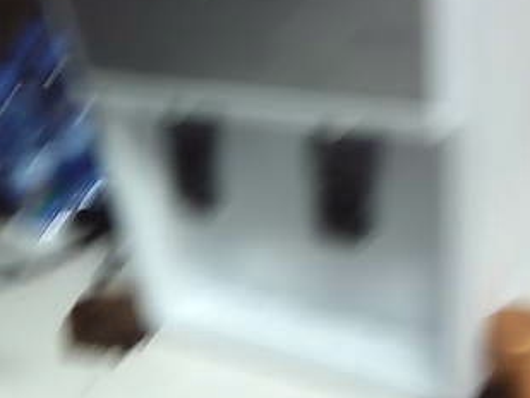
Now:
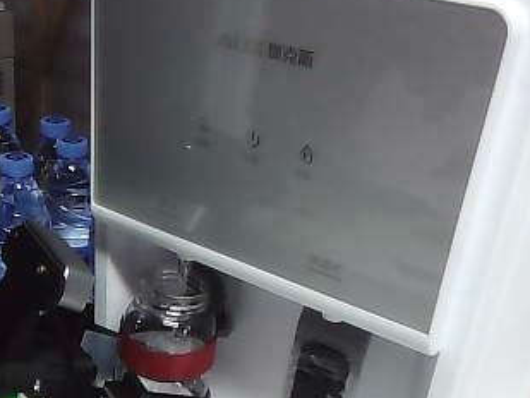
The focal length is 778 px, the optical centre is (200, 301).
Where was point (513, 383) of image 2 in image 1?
out of view
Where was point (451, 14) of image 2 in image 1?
out of view
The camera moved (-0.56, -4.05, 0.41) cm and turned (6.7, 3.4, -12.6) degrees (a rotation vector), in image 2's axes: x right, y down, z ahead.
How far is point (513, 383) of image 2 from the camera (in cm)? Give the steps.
Match in image 1: out of view, so can't triangulate
Depth by eye: about 56.9 cm
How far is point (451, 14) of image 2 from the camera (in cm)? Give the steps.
Match in image 1: out of view, so can't triangulate
Depth by eye: about 33.1 cm
